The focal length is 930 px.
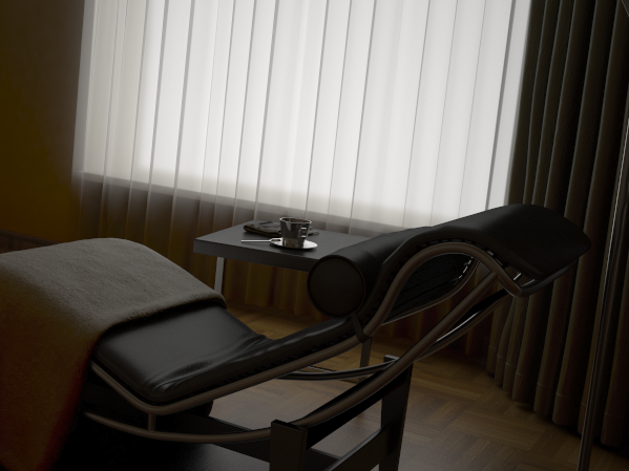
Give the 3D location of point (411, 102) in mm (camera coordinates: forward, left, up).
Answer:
(3670, -379, 527)

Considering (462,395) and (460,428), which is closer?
(460,428)

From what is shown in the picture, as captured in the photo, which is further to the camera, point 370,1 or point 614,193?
point 370,1

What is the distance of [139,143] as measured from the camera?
4.22 meters

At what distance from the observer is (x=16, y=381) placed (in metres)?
2.22

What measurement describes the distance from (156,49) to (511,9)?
63.8 inches

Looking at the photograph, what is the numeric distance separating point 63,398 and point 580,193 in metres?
1.74

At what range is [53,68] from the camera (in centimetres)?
454

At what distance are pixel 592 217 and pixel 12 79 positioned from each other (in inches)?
121

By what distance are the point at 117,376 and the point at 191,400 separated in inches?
8.5

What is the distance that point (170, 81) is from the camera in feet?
13.6

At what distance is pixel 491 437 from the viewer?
292 centimetres

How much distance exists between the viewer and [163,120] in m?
4.16

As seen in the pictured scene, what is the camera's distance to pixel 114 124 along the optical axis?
4294mm

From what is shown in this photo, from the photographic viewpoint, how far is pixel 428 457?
2701mm

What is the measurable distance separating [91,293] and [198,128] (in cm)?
191

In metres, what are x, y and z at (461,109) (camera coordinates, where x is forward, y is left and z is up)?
(3.58, -0.56, 0.48)

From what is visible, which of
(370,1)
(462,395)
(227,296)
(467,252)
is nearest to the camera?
(467,252)

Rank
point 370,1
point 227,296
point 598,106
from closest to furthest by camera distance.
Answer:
1. point 598,106
2. point 370,1
3. point 227,296

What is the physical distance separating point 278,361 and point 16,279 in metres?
0.73

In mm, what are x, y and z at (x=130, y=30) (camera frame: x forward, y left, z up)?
(4188, 845, 942)

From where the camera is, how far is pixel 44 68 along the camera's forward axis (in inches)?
180

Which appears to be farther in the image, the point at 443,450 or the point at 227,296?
the point at 227,296
